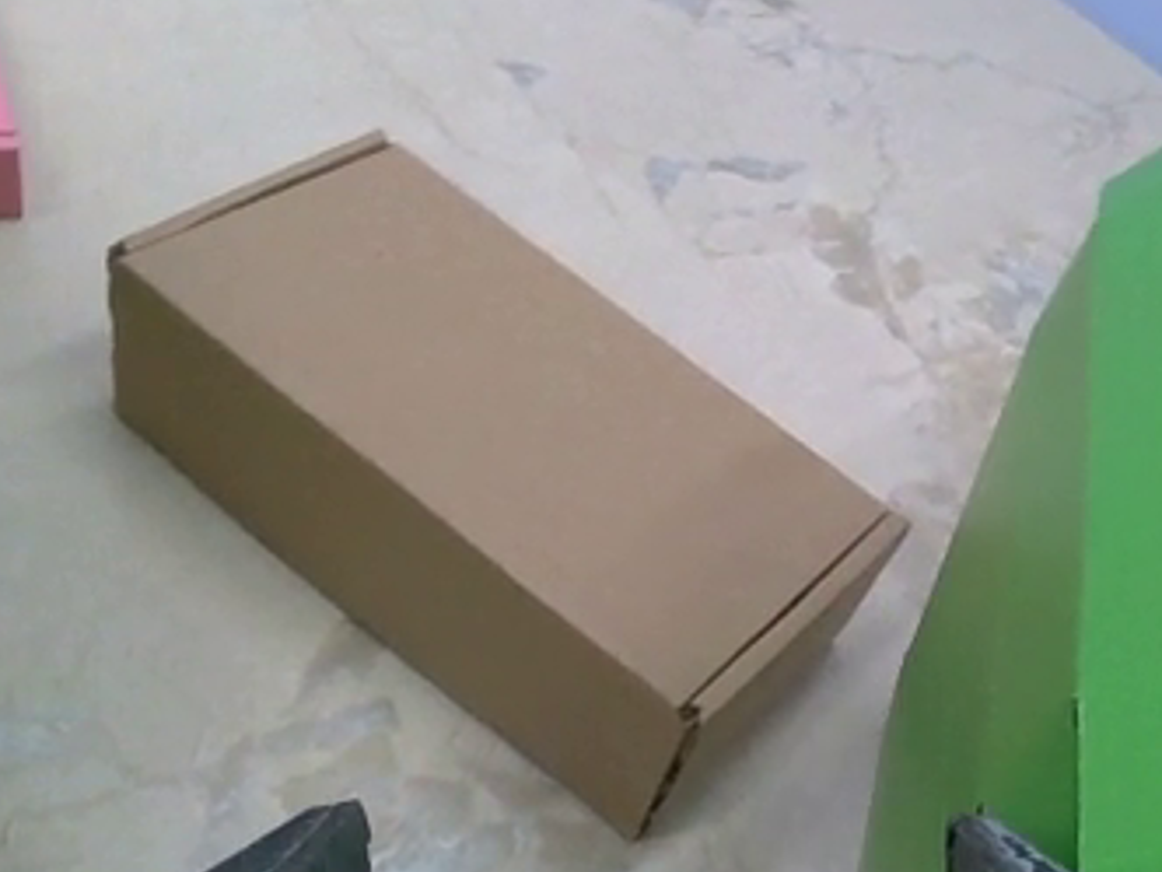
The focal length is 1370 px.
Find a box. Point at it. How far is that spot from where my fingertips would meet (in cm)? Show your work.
Where the fingertips would meet: pixel (653, 846), depth ~ 14.8 cm
Box: pixel (463, 443), depth ~ 31.0 cm
Forward = object depth - fingertip depth = 31.0 - 14.8 = 16.2 cm
Right of the fingertips ~ -5.2 cm
Down from the fingertips ~ -6.5 cm
Straight-line distance = sqrt(forward**2 + right**2 + down**2) = sqrt(16.2**2 + (-5.2)**2 + (-6.5)**2) = 18.2 cm
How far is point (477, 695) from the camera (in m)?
0.321
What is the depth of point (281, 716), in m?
0.313
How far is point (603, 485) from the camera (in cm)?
31.5
